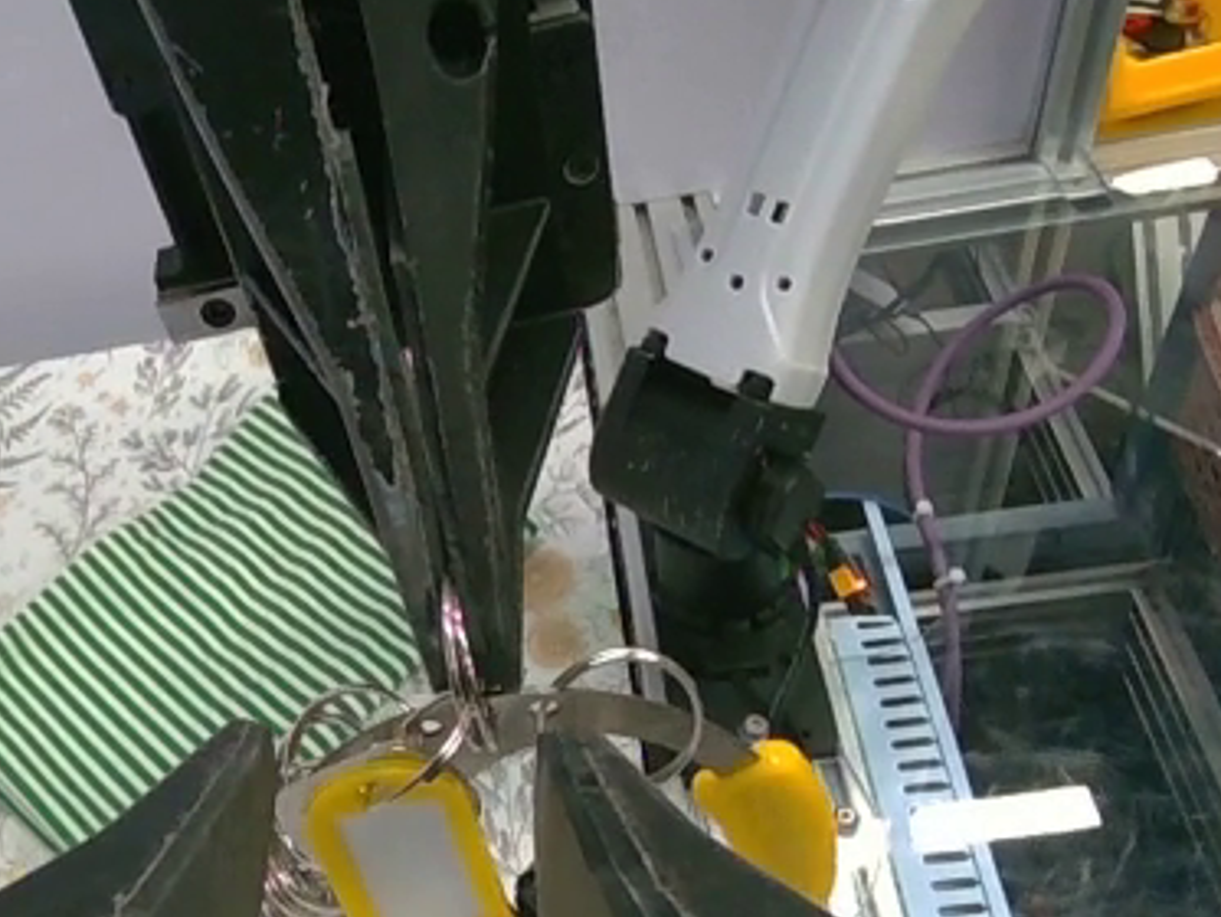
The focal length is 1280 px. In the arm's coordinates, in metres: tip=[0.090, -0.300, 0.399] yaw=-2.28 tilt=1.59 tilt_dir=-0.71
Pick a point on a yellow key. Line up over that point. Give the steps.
Yellow key: at (407, 856)
Going straight down, the gripper lands at: (436, 871)
Offset right in the picture ~ -0.003 m
Offset up in the picture ~ 0.002 m
Picture right, in the arm's axes = (cos(yaw), sin(yaw)) = (cos(-2.28), sin(-2.28)) = (-0.651, -0.759)
Picture up, in the arm's axes = (-sin(yaw), cos(yaw)) = (0.759, -0.651)
Move = offset right * picture right + offset up * picture up = -0.003 * (-0.651, -0.759) + 0.002 * (0.759, -0.651) = (0.003, 0.001) m
Goal = tip + move = (0.090, -0.300) + (0.003, 0.001) = (0.093, -0.299) m
Distance to move = sqrt(0.003**2 + 0.001**2) = 0.003 m
Lined up already (within 0.02 m)? 0.003 < 0.02, so yes
